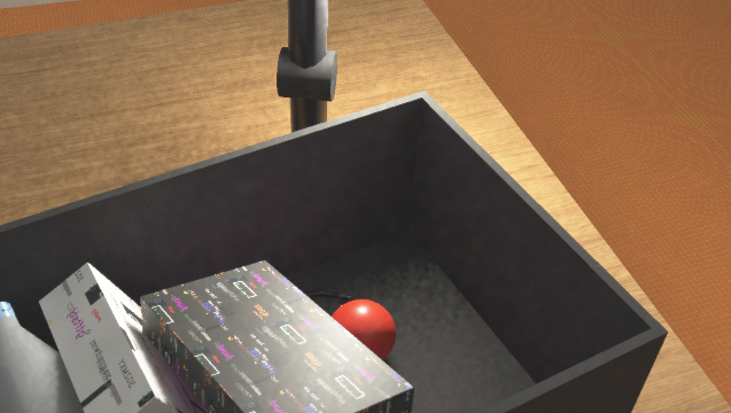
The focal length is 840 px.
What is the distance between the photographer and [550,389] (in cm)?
68.6

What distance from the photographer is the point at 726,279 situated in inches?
83.61

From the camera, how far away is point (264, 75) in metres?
1.379

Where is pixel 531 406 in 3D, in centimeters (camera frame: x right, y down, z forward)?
(13.7, 16.5, 68.9)

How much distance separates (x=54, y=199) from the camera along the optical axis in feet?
3.778

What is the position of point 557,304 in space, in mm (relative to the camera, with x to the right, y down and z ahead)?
(195, 100, 859)

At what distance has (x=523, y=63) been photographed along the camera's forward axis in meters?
2.799

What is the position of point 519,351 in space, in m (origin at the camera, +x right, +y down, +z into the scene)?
(0.176, 0.166, 0.961)

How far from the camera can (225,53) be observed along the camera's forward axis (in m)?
1.422

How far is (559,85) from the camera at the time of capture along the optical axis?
2.714 meters

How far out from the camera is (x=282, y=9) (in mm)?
1528

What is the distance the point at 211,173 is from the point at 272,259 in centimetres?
17.5

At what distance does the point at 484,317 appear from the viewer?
100.9cm
